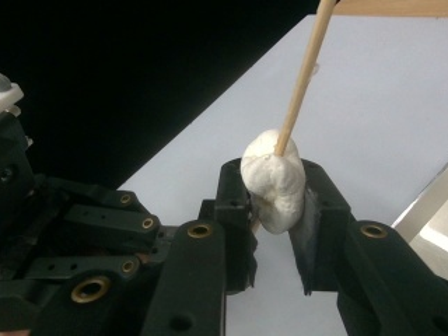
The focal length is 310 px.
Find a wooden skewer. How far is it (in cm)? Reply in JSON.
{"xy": [282, 142], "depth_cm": 8.0}
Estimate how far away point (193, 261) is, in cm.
6.1
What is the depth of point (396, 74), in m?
0.297
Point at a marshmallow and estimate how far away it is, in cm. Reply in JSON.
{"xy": [273, 174], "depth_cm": 8.1}
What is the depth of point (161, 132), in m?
0.824
